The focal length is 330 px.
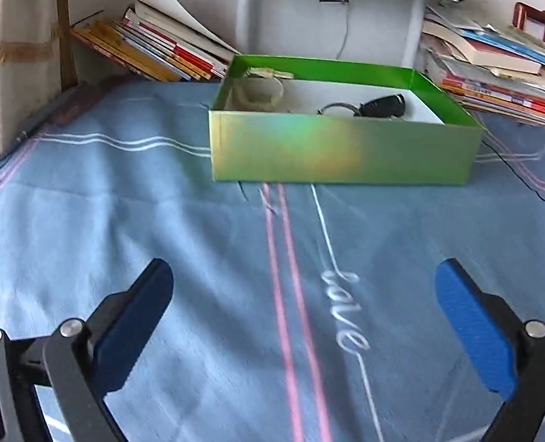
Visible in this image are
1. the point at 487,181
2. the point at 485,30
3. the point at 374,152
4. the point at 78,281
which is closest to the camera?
the point at 78,281

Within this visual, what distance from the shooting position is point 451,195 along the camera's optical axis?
0.303 metres

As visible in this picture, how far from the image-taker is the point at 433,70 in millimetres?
530

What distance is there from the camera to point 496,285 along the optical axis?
0.708 feet

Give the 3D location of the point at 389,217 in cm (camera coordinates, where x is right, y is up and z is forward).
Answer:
(10.5, 0.2, 27.9)

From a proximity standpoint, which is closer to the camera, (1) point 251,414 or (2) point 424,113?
(1) point 251,414

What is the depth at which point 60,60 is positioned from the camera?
0.380 meters

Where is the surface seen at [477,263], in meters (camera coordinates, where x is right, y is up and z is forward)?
(0.172, -0.043, 0.235)

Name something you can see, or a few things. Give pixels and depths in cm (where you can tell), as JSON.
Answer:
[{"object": "blue cloth", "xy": [197, 244], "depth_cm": 24.8}, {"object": "pale bangle", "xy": [258, 92]}, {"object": "green box", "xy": [344, 151], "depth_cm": 28.4}]

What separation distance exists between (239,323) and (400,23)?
0.662m

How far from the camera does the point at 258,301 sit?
8.43 inches

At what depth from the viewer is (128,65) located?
470 mm

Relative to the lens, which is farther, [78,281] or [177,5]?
[177,5]

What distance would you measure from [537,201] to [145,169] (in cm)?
45.0

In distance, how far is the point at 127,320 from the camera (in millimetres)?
83

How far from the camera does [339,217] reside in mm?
279

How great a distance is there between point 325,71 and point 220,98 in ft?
0.627

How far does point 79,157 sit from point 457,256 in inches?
15.83
